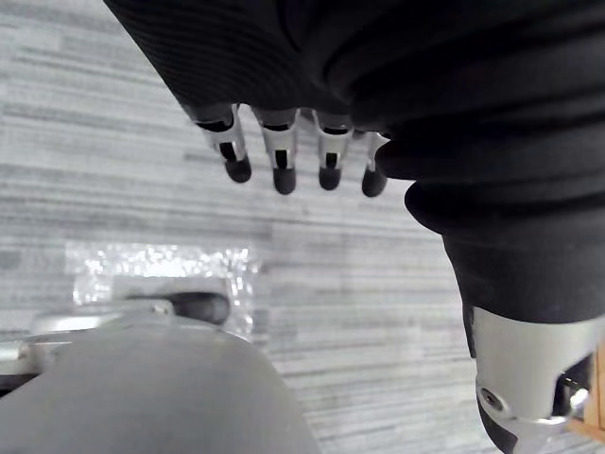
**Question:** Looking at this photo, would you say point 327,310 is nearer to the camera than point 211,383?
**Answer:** no

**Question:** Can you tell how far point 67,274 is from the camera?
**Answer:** 49 centimetres

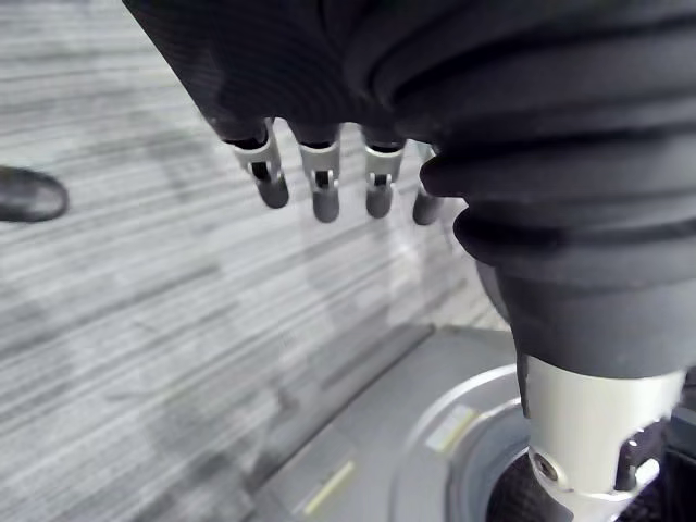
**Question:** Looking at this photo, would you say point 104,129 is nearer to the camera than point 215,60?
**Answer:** no

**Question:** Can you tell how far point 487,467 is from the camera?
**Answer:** 44 centimetres

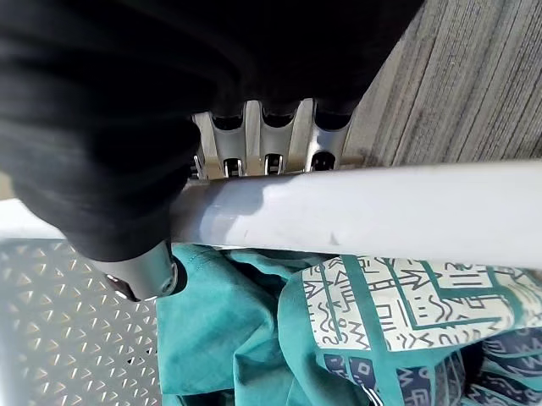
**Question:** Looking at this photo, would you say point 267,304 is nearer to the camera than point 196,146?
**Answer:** no

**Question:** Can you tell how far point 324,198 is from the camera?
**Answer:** 8 centimetres

